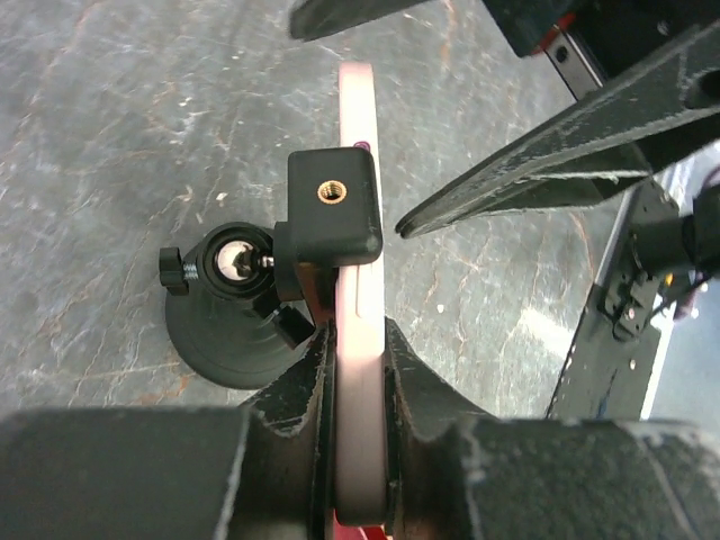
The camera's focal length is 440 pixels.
**What's farther from the viewpoint: the spot at pixel (316,494) or the spot at pixel (8,402)?**
The spot at pixel (8,402)

**Find the distance between the spot at pixel (308,101) and the camera. Use cm.**
37.0 cm

**I want to know how far the spot at pixel (365,449) is from the camera. Use cm.**
10.0 cm

**how far is it the spot at pixel (458,143) to the spot at pixel (39,223)
Use cm.**
34.7 cm

**What's the z-distance of the spot at pixel (84,262) from the camera? Use cm.**
28.2 cm

**Which of the spot at pixel (39,223) and the spot at pixel (458,143) is at the front, depth-wise?**
The spot at pixel (39,223)

